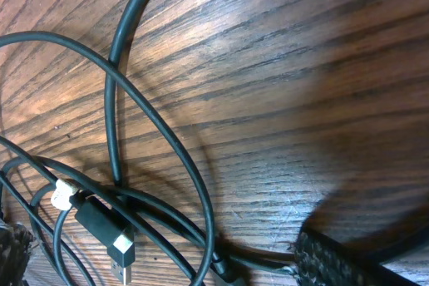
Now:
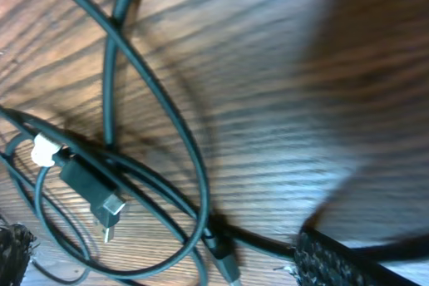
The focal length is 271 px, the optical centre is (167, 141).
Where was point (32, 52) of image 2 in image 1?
[78, 132]
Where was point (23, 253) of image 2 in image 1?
on the gripper
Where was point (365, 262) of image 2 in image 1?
on the gripper
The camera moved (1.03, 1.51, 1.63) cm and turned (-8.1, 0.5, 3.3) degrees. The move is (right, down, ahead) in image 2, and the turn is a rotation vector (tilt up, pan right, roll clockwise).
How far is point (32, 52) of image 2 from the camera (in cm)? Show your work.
In image 1: (78, 132)
Lens distortion: small
Without the rotation = (78, 132) rotated by (8.1, -0.5, -3.3) degrees = (73, 98)
Parallax in y = 98 - 52 = 46 px
Pixels from centre = 98 - 141 = -43 px
Depth = (focal length × move down - pixels from centre × move ahead) / parallax = (271 × 1.51 - (-43) × 1.63) / 46 = (409.21 - (-70.09)) / 46 = 479.3 / 46 = 10.4 cm
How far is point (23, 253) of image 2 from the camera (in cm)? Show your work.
In image 1: it moves with the camera, so can't triangulate
Estimated depth ≈ 8.7 cm
